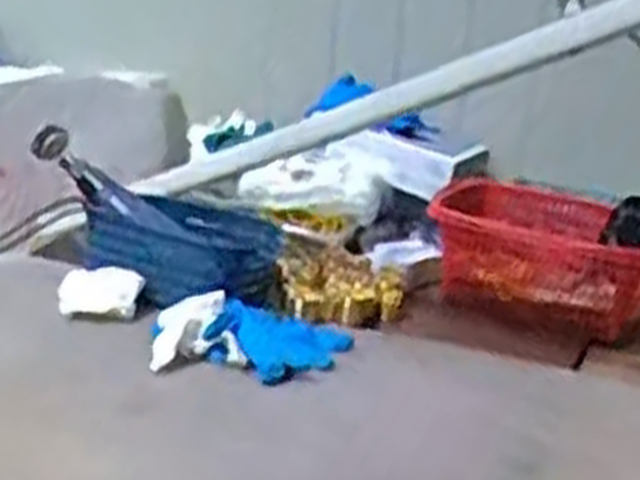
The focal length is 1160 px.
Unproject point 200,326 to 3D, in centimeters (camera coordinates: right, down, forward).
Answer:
(-11.6, 8.4, 113.1)

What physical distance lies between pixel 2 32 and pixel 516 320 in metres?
1.130

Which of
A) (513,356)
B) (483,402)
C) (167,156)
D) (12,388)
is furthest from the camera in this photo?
(167,156)

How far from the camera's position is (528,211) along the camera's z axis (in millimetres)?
1399

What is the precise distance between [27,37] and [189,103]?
1.091 feet

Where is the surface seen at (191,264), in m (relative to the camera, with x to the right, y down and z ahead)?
(-0.140, 0.026, 1.270)

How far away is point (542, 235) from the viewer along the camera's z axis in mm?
1324

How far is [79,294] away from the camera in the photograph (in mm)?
1210

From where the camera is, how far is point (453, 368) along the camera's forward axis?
118.9cm

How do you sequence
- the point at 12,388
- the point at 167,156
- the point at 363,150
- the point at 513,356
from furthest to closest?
1. the point at 167,156
2. the point at 363,150
3. the point at 513,356
4. the point at 12,388

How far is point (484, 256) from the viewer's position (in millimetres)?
1323

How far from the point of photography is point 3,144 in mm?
1518

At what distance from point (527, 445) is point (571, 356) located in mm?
241

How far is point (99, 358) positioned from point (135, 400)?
0.214 ft

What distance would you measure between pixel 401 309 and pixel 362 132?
258mm

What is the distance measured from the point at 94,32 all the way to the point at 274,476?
1083 millimetres

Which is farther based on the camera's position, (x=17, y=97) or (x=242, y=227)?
(x=17, y=97)

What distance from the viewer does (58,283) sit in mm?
1235

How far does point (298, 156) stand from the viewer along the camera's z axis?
1451mm

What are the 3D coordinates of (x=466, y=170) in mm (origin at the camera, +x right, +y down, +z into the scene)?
(194, -92, 1535)

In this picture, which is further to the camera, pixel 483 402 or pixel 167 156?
pixel 167 156

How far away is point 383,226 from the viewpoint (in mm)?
1490
